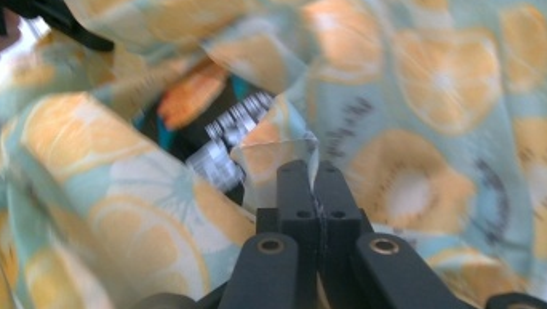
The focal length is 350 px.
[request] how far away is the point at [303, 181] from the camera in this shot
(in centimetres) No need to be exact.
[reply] 10 cm.
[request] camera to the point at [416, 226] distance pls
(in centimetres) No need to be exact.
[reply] 12 cm.
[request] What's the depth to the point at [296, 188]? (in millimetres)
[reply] 93 mm.
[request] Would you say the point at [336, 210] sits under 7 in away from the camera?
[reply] Yes.
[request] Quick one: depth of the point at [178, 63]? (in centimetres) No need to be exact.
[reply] 18 cm.
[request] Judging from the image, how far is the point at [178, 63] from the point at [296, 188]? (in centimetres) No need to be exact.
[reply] 12 cm.
